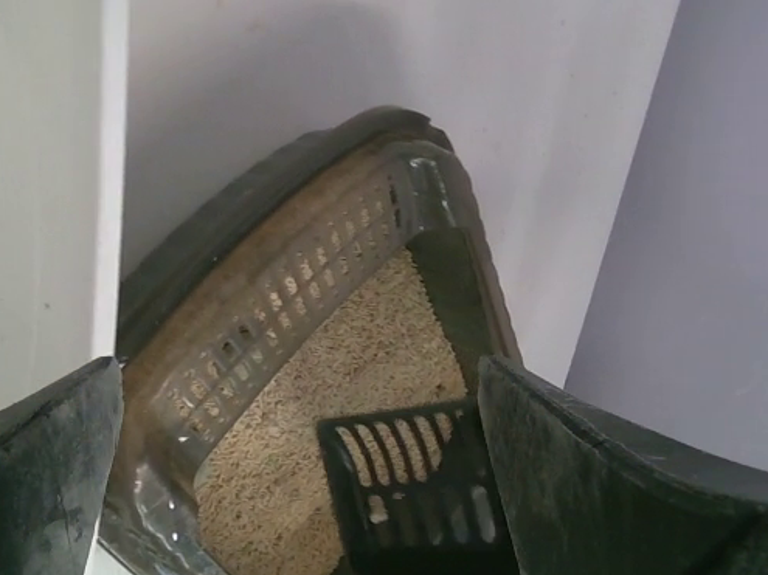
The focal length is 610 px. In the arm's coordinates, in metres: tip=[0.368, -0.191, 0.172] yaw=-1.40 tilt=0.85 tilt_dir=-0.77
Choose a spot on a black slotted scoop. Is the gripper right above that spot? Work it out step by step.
Black slotted scoop: at (418, 510)
Going straight down, the gripper lands at: (53, 231)
Gap right in the image ≈ 0.133 m
Gap up in the image ≈ -0.169 m
Image right, in the arm's axes = (cos(yaw), sin(yaw)) = (cos(-1.40), sin(-1.40)) = (0.170, -0.985)
Image up, in the arm's axes = (-sin(yaw), cos(yaw)) = (0.985, 0.170)
Move = gap right * image right + gap up * image up = 0.133 * (0.170, -0.985) + (-0.169) * (0.985, 0.170) = (-0.144, -0.160) m
Target = tip + move = (0.368, -0.191) + (-0.144, -0.160) = (0.224, -0.351) m
Distance to move = sqrt((-0.144)^2 + (-0.160)^2) = 0.215 m
Lined up (within 0.02 m)? 0.215 >= 0.02, so no
